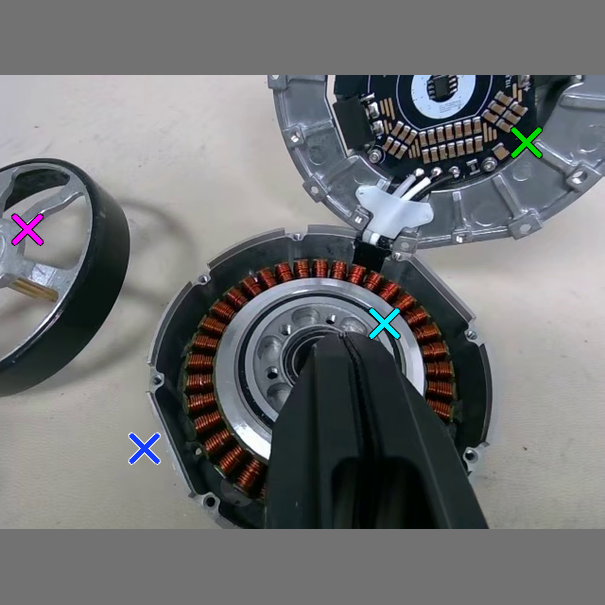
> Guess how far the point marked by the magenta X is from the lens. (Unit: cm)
The depth is 12.1 centimeters.
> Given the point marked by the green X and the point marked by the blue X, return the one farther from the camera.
The point marked by the blue X, by depth.
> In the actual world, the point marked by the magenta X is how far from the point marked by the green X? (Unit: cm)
They're about 15.1 centimeters apart.
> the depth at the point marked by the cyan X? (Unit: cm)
Close to 11.5 centimeters.
